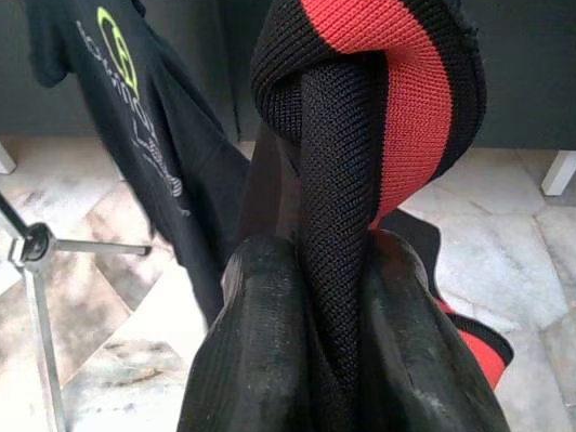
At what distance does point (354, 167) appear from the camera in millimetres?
70

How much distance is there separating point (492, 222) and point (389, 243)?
104.7cm

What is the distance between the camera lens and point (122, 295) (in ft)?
3.118

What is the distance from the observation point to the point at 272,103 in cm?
7.6

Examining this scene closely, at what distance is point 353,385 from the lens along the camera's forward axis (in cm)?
6.8

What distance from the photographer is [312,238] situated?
0.073m

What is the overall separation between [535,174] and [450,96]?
3.951 feet

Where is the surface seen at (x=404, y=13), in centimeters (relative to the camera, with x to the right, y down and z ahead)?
(1.6, -2.8, 6.1)

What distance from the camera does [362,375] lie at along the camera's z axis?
0.219 feet

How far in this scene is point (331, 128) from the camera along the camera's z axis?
0.228 ft

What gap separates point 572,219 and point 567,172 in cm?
11.3

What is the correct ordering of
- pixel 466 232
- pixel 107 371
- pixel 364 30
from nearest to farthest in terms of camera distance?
pixel 364 30
pixel 107 371
pixel 466 232

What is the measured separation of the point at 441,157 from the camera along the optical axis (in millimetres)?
77

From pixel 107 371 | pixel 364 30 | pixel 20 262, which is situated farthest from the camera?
pixel 107 371

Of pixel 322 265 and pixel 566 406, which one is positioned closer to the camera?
pixel 322 265

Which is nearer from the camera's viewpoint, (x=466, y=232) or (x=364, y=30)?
(x=364, y=30)

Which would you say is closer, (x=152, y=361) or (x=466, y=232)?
(x=152, y=361)

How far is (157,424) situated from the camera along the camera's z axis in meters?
0.763

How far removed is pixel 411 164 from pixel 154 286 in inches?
37.41

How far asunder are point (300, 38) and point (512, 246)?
103.9 cm

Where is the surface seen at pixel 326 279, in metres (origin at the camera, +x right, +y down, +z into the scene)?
(0.006, 0.010, 0.071)

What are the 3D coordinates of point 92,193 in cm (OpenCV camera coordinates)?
(-52.4, -6.1, 117.5)
